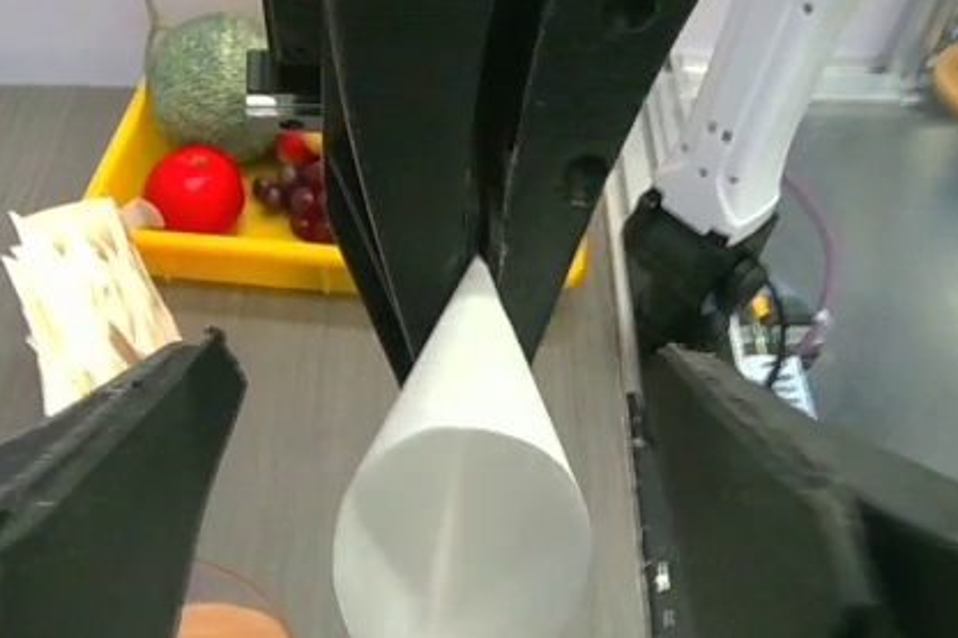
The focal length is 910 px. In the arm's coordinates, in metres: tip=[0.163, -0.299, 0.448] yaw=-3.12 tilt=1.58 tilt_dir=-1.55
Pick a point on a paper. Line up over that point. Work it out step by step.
Paper: pixel (461, 563)
Going straight down, the gripper lands at: (440, 366)
Error right in the picture ~ 0.003 m
Error up in the picture ~ -0.040 m
Picture right, in the arm's axes = (cos(yaw), sin(yaw)) = (cos(-3.12), sin(-3.12)) = (-1.000, -0.022)
Picture up, in the arm's axes = (-sin(yaw), cos(yaw)) = (0.022, -1.000)
Move = error right * picture right + error up * picture up = 0.003 * (-1.000, -0.022) + (-0.040) * (0.022, -1.000) = (-0.004, 0.040) m
Goal = tip + move = (0.163, -0.299) + (-0.004, 0.040) = (0.159, -0.259) m
Distance to move = sqrt((-0.004)**2 + 0.040**2) = 0.040 m
Lined up before moving (within 0.02 m)? 0.040 >= 0.02, so no
